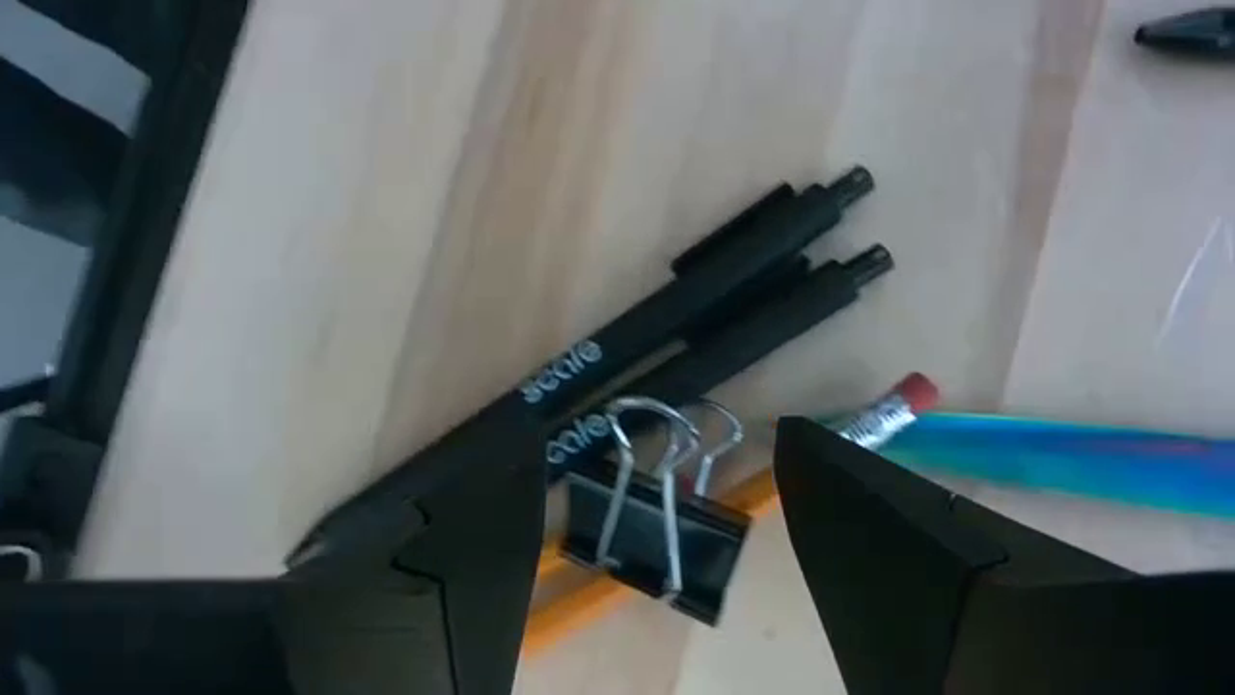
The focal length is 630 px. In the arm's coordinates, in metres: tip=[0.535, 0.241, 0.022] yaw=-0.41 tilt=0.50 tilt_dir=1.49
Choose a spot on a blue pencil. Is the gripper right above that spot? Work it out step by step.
Blue pencil: pixel (1081, 464)
Going straight down, the gripper lands at: (681, 447)
Gap right in the picture ≈ 0.074 m
Gap up in the picture ≈ -0.003 m
Picture right, in the arm's axes = (cos(yaw), sin(yaw)) = (cos(-0.41), sin(-0.41)) = (0.917, -0.399)
Picture up, in the arm's axes = (-sin(yaw), cos(yaw)) = (0.399, 0.917)
Move = gap right * picture right + gap up * picture up = 0.074 * (0.917, -0.399) + (-0.003) * (0.399, 0.917) = (0.067, -0.032) m
Goal = tip + move = (0.535, 0.241) + (0.067, -0.032) = (0.602, 0.209) m
Distance to move = sqrt(0.067^2 + (-0.032)^2) = 0.074 m
Lined up (within 0.02 m)? 0.074 >= 0.02, so no
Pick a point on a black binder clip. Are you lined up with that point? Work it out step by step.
Black binder clip: pixel (657, 526)
Going straight down, the gripper lands at: (681, 447)
Gap right in the picture ≈ -0.004 m
Gap up in the picture ≈ -0.014 m
Picture right, in the arm's axes = (cos(yaw), sin(yaw)) = (cos(-0.41), sin(-0.41)) = (0.917, -0.399)
Picture up, in the arm's axes = (-sin(yaw), cos(yaw)) = (0.399, 0.917)
Move = gap right * picture right + gap up * picture up = -0.004 * (0.917, -0.399) + (-0.014) * (0.399, 0.917) = (-0.009, -0.011) m
Goal = tip + move = (0.535, 0.241) + (-0.009, -0.011) = (0.526, 0.230) m
Distance to move = sqrt((-0.009)^2 + (-0.011)^2) = 0.014 m
Lined up (within 0.02 m)? 0.014 < 0.02, so yes
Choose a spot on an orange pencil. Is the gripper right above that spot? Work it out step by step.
Orange pencil: pixel (892, 402)
Going straight down, the gripper lands at: (681, 447)
Gap right in the picture ≈ 0.040 m
Gap up in the picture ≈ 0.009 m
Picture right, in the arm's axes = (cos(yaw), sin(yaw)) = (cos(-0.41), sin(-0.41)) = (0.917, -0.399)
Picture up, in the arm's axes = (-sin(yaw), cos(yaw)) = (0.399, 0.917)
Move = gap right * picture right + gap up * picture up = 0.040 * (0.917, -0.399) + 0.009 * (0.399, 0.917) = (0.040, -0.008) m
Goal = tip + move = (0.535, 0.241) + (0.040, -0.008) = (0.575, 0.233) m
Distance to move = sqrt(0.040^2 + (-0.008)^2) = 0.041 m
Lined up (within 0.02 m)? 0.041 >= 0.02, so no
